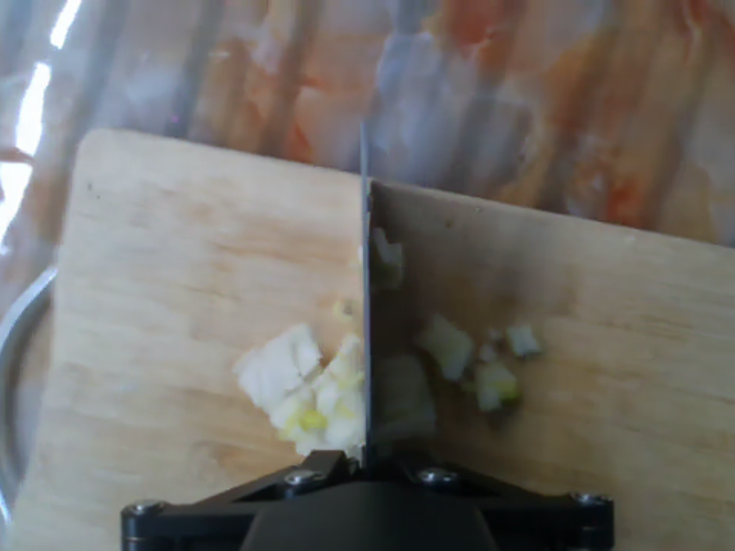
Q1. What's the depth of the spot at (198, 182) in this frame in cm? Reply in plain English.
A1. 25.9 centimetres.

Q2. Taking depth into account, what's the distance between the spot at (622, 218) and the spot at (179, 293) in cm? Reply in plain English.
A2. Around 17.4 centimetres, point to point.

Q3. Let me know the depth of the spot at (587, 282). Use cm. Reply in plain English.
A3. Roughly 24.5 centimetres.

